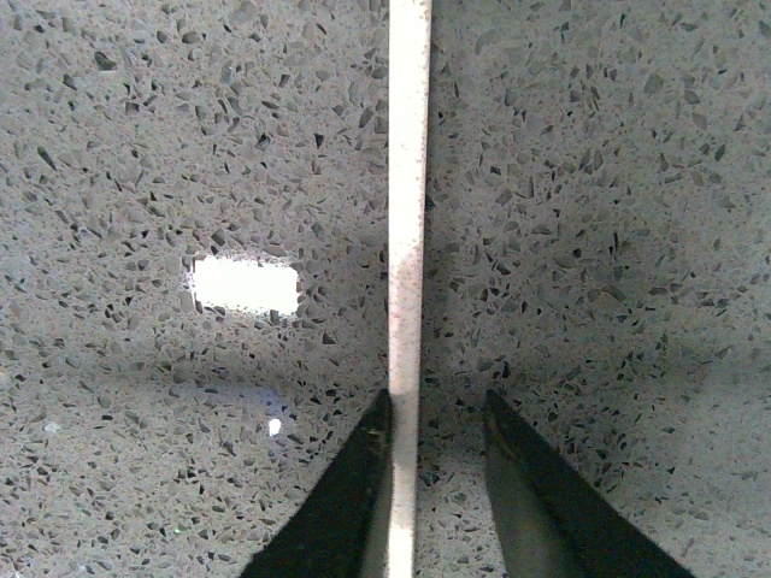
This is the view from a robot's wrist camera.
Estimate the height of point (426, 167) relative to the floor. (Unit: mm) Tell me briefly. It's 0 millimetres up.
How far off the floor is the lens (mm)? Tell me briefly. The camera is at 92 millimetres.
